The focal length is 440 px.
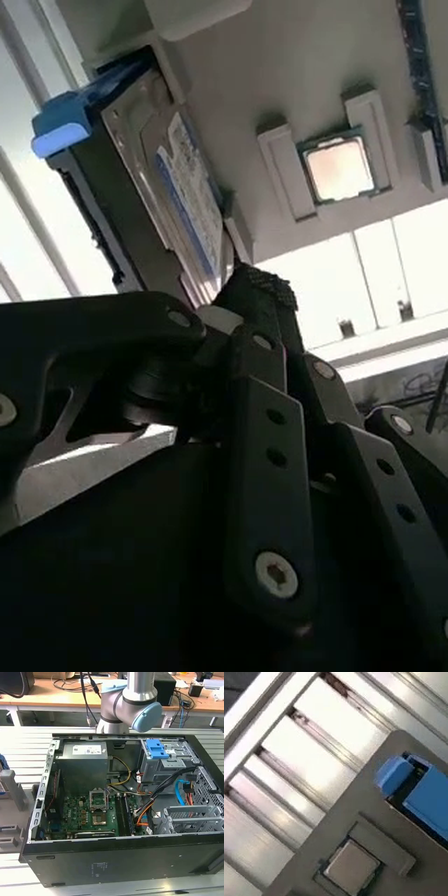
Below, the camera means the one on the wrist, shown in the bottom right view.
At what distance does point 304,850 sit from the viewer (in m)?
0.35

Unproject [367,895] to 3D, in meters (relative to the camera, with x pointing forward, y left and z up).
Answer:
(0.338, -0.025, -0.085)

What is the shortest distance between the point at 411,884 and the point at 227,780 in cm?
16.6

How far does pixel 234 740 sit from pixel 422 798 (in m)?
0.22

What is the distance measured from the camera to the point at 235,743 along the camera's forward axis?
1.187 ft

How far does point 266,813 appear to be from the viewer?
0.36 m

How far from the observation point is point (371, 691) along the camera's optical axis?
0.34 meters

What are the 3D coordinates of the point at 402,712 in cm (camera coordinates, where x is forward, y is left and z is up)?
(34.0, -5.3, 5.6)

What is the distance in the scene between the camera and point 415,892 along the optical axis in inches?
13.08

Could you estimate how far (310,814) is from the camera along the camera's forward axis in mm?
353

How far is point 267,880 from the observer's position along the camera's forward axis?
1.185ft

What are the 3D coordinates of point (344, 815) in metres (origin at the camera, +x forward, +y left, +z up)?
(0.340, -0.008, -0.024)

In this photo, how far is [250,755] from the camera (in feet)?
1.18

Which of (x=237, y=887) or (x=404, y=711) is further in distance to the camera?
(x=237, y=887)

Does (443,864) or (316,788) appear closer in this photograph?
(443,864)

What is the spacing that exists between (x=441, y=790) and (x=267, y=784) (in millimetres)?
203

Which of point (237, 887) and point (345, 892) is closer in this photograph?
point (345, 892)

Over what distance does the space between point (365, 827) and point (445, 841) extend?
14.7 cm

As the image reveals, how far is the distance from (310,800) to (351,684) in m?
0.10

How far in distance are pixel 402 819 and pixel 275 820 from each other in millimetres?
101

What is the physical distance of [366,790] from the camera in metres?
0.34
